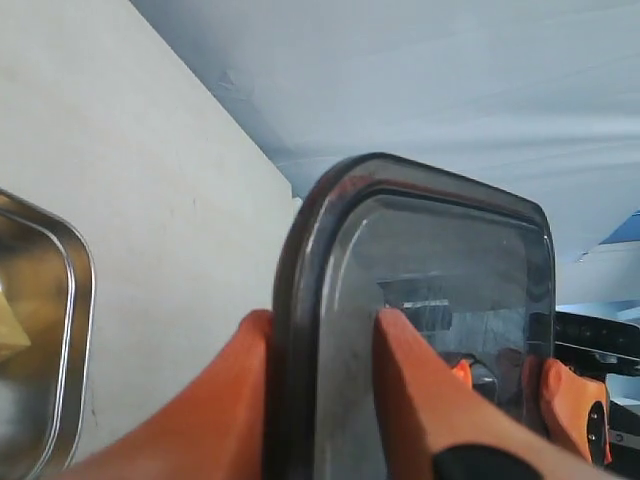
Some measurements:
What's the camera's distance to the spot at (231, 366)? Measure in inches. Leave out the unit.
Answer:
3.5
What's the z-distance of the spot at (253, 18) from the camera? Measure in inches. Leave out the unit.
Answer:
24.9
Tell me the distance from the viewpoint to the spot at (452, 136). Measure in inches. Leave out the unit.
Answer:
36.7
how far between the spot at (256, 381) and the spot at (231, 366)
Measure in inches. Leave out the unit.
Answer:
0.2
